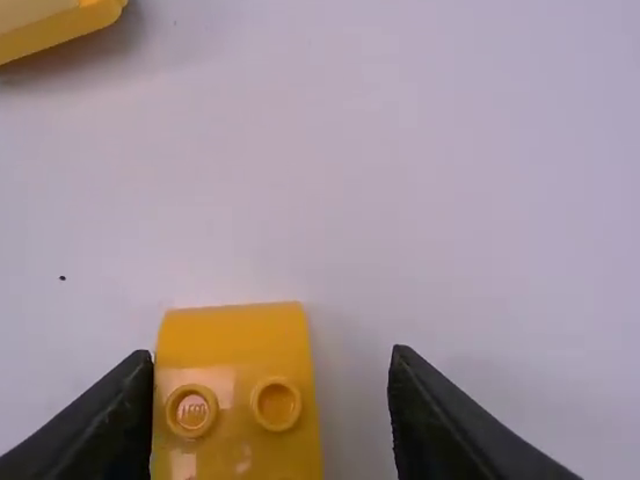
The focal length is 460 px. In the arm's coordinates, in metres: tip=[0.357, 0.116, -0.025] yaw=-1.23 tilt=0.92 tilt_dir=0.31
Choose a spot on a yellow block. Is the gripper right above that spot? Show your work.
Yellow block: pixel (234, 347)
Going straight down, the gripper lands at: (273, 373)
Error right in the image: about -0.007 m
Error up in the image: about 0.004 m
Image right, in the arm's axes = (cos(yaw), sin(yaw)) = (cos(-1.23), sin(-1.23)) = (0.334, -0.942)
Image up, in the arm's axes = (-sin(yaw), cos(yaw)) = (0.942, 0.334)
Move = error right * image right + error up * image up = -0.007 * (0.334, -0.942) + 0.004 * (0.942, 0.334) = (0.001, 0.008) m
New position = tip + move = (0.357, 0.116) + (0.001, 0.008) = (0.358, 0.124) m
Length of the move = sqrt(0.001^2 + 0.008^2) = 0.008 m
Lined up (within 0.02 m)? 0.008 < 0.02, so yes
